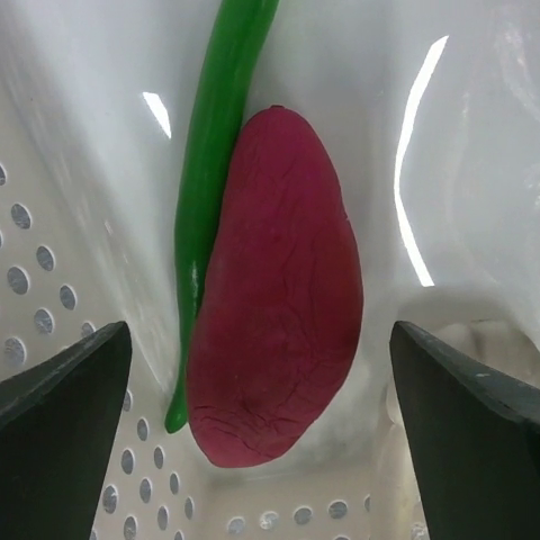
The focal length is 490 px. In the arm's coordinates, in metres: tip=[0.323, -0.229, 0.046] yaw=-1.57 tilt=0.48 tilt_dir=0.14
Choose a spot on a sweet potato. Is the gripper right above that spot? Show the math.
Sweet potato: at (278, 281)
Going straight down, the gripper lands at: (260, 331)
Offset right in the image ≈ 0.006 m
Offset up in the image ≈ 0.024 m
Image right, in the arm's axes = (cos(yaw), sin(yaw)) = (cos(-1.57), sin(-1.57)) = (0.001, -1.000)
Image up, in the arm's axes = (-sin(yaw), cos(yaw)) = (1.000, 0.001)
Move = offset right × image right + offset up × image up = 0.006 × (0.001, -1.000) + 0.024 × (1.000, 0.001) = (0.024, -0.006) m
Target = tip + move = (0.323, -0.229) + (0.024, -0.006) = (0.347, -0.235) m
Distance to move = √(0.024² + (-0.006)²) = 0.025 m
Lined up (within 0.02 m)? 0.025 ≥ 0.02, so no
